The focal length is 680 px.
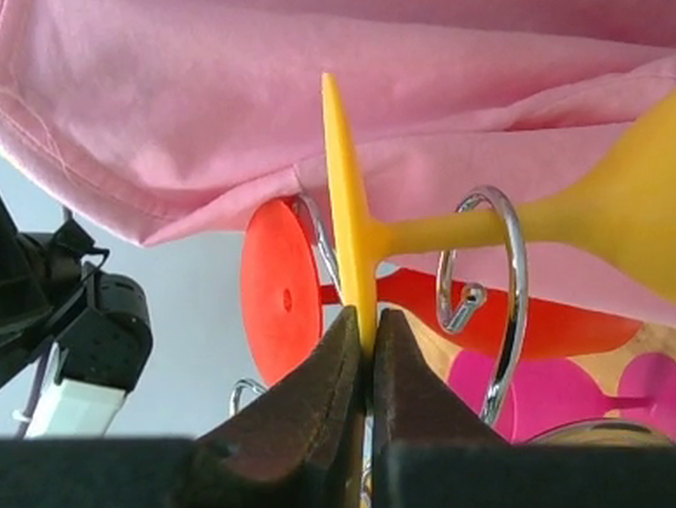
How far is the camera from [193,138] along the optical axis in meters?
0.25

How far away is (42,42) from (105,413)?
38.5 cm

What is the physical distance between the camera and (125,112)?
0.24m

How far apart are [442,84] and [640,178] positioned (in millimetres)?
133

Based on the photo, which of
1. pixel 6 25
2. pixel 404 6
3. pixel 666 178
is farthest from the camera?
pixel 404 6

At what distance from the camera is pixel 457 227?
0.15 m

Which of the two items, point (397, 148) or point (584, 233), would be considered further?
point (397, 148)

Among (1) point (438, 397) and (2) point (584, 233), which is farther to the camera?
(2) point (584, 233)

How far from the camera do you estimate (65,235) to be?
1.706 feet

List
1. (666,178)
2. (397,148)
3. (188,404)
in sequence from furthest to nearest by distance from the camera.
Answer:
1. (188,404)
2. (397,148)
3. (666,178)

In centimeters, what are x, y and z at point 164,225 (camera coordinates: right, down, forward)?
(-6.4, -1.1, 25.7)

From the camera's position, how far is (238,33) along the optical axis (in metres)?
0.24

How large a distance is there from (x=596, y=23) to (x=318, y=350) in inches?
11.27

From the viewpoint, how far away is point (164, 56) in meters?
0.23

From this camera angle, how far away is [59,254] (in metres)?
0.51

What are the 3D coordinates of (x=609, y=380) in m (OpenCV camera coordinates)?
(0.228, 0.106, 0.552)

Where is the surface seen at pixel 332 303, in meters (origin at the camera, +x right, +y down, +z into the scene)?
(-0.001, 0.018, 0.245)

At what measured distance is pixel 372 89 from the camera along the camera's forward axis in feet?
0.86

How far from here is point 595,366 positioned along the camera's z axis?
0.57 m

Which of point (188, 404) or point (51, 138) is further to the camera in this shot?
point (188, 404)

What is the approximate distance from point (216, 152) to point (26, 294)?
0.740ft

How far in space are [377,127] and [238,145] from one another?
55 mm

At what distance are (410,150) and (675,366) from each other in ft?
1.14
